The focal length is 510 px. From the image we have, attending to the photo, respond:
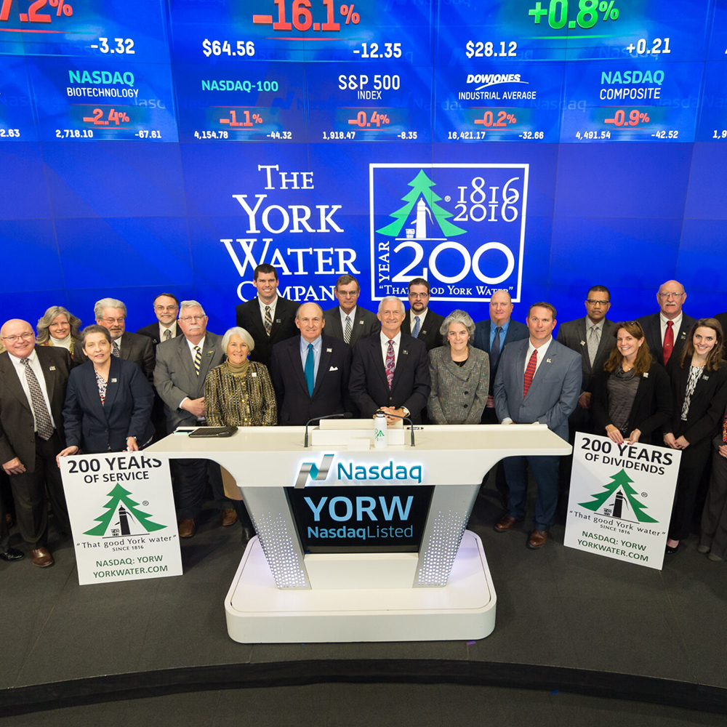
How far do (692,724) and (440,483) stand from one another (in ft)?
5.59

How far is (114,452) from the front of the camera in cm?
318

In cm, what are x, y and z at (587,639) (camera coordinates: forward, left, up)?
(278, -121, -150)

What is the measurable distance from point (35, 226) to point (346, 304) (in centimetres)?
327

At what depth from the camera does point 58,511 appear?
364 cm

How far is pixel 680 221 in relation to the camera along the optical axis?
5.09 metres

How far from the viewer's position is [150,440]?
3.54 meters

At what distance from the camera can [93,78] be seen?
4.80 meters

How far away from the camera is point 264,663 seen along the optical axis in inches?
105

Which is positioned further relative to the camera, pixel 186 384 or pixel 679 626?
pixel 186 384

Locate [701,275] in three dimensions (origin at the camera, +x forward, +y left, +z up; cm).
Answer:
(514, -340, 89)

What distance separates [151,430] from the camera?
137 inches

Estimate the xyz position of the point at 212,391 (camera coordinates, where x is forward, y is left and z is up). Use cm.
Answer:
(326, 96, -18)

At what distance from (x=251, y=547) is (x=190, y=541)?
2.23ft

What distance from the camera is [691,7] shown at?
461 centimetres

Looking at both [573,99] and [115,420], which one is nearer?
[115,420]

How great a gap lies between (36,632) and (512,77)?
5.73m

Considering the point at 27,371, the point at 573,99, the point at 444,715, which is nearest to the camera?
the point at 444,715

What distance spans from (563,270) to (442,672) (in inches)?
162

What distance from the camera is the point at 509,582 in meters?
3.22

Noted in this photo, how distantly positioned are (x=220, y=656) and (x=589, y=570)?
2313 mm

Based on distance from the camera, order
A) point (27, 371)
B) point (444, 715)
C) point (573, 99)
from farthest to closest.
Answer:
point (573, 99)
point (27, 371)
point (444, 715)
